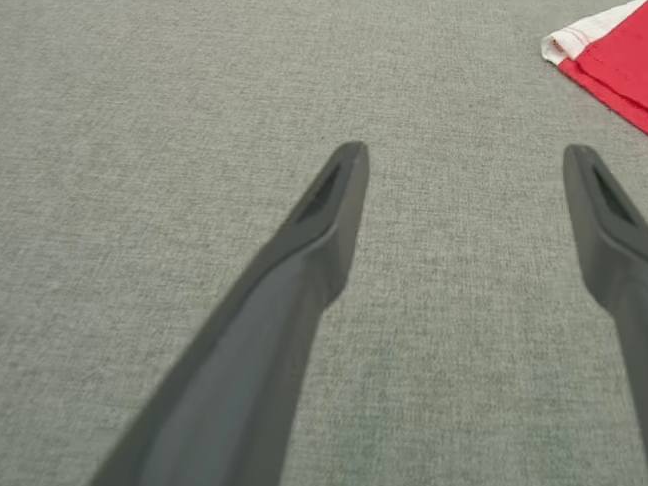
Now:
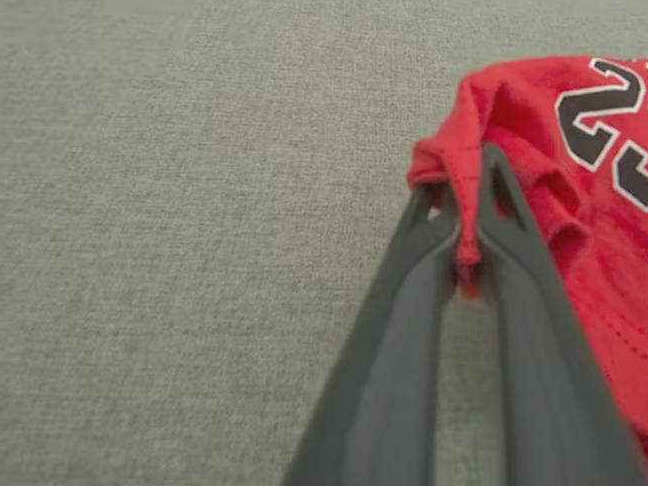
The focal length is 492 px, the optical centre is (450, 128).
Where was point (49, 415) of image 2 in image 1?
[255, 173]
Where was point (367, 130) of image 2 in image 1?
[441, 46]
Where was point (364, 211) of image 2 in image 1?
[441, 89]
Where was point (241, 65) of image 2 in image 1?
[349, 4]
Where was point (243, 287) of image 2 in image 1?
[365, 122]
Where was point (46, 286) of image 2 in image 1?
[242, 113]
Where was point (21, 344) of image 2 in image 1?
[232, 140]
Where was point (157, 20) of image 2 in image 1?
out of view
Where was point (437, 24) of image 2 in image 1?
out of view
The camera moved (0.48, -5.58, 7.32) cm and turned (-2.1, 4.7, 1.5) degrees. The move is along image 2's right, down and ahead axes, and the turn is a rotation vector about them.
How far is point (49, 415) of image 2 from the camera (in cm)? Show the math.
Same point in image 1: (255, 173)
Lens distortion: too large to triangulate
Depth by eye ≈ 11.2 cm
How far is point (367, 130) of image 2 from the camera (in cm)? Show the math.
Same point in image 1: (441, 46)
Lens distortion: small
Without the rotation = (441, 46) rotated by (2.1, -4.7, -1.5) degrees = (398, 28)
Parallax in y = 28 - 130 = -102 px
Pixels from centre = 28 - 128 = -100 px
Depth = (focal length * move down - pixels from centre * move ahead) / parallax = (492 * (-5.58) - (-100) * 7.32) / (-102) = (-2745.36 - (-732)) / (-102) = -2013.36 / (-102) = 19.7 cm
